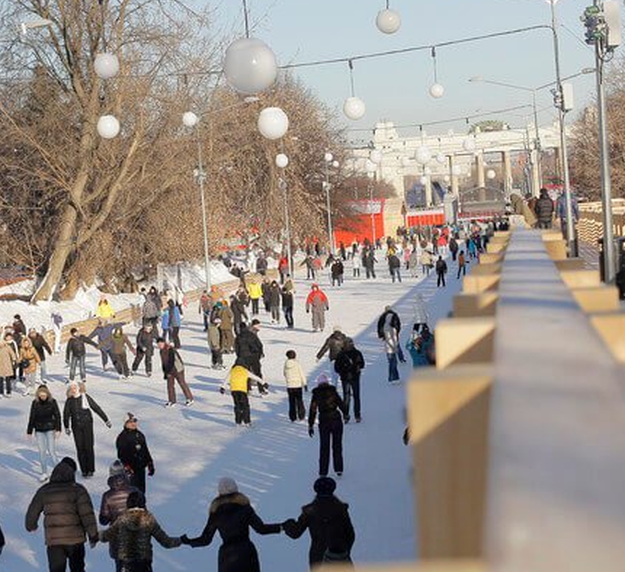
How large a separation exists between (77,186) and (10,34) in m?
5.76

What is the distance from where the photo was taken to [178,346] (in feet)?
104

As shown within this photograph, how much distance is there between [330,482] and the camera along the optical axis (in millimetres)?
9414

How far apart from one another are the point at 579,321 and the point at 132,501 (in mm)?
7588

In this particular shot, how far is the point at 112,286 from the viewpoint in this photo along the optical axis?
164ft

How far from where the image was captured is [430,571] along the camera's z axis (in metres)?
1.43

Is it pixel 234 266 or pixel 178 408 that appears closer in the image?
pixel 178 408

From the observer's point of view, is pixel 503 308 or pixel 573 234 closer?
pixel 503 308

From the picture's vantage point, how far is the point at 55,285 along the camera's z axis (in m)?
47.2

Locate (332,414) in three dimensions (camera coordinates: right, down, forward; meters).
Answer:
(0.23, 1.52, 15.39)

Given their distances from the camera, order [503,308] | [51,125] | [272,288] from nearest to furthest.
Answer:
[503,308], [272,288], [51,125]

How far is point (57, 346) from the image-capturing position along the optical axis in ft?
114

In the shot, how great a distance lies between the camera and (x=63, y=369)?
101 feet

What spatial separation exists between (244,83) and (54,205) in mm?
35141

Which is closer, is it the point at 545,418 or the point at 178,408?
the point at 545,418

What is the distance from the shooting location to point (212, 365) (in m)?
29.1

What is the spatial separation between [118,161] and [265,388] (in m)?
25.5

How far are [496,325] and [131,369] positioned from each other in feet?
89.9

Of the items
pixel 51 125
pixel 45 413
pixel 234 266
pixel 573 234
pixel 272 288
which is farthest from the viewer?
pixel 234 266

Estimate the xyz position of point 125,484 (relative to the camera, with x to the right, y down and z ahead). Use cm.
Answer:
(-151, 161, 1064)

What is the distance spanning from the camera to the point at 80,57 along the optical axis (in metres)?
45.4

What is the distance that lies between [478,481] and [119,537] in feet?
26.3

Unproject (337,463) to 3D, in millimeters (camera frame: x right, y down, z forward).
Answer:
(301, 2106, 15442)
